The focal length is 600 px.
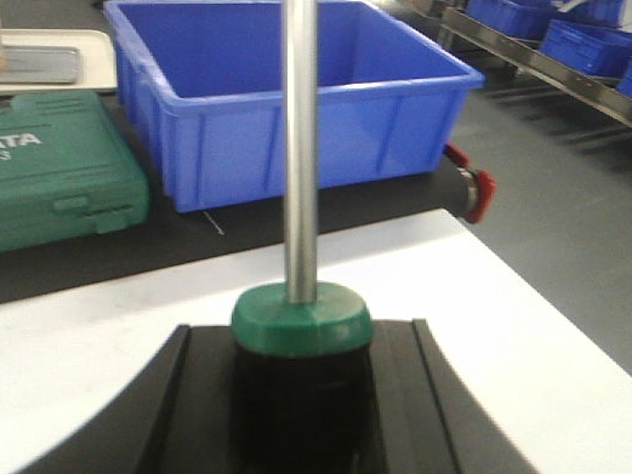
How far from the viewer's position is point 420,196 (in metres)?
0.947

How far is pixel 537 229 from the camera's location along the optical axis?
2.321m

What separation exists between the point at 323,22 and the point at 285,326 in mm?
1026

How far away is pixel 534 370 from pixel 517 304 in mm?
111

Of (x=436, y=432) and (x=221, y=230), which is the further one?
(x=221, y=230)

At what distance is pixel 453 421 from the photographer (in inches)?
3.30

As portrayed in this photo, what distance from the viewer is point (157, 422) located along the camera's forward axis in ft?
0.267

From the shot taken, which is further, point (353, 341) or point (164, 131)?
point (164, 131)

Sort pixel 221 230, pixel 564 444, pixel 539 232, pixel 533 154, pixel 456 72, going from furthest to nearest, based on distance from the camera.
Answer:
1. pixel 533 154
2. pixel 539 232
3. pixel 456 72
4. pixel 221 230
5. pixel 564 444

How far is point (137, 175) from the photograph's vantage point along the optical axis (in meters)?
0.717

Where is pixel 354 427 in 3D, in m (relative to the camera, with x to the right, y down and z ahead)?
(0.006, 0.031, 0.099)

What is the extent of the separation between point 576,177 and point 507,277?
2.087 m

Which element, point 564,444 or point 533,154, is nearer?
point 564,444

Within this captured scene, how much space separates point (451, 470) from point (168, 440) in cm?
3.7

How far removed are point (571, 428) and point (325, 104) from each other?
1.523ft

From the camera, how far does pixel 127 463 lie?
71mm

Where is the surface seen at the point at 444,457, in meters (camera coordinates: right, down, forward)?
(0.016, 0.027, 0.076)

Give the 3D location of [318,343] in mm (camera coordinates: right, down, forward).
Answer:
(0, 16, 93)

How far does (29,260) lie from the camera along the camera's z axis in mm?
690

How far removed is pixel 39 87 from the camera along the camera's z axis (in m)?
0.979

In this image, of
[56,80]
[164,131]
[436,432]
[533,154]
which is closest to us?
[436,432]

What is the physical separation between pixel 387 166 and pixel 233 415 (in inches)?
33.08

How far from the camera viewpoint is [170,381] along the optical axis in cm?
9.2
